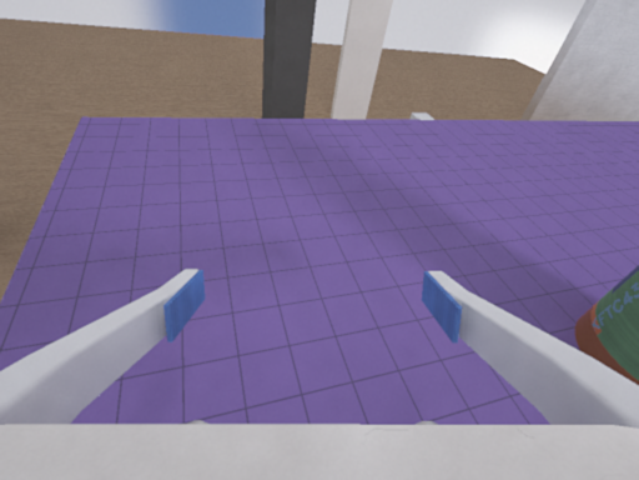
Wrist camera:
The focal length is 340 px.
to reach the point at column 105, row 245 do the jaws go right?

no

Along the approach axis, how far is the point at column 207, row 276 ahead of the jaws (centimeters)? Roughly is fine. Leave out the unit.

4

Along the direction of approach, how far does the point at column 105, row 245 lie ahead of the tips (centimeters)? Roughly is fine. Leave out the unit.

5

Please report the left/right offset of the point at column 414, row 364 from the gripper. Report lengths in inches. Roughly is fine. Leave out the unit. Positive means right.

2

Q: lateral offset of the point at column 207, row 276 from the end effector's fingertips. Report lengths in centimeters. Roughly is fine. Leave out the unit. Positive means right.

-6

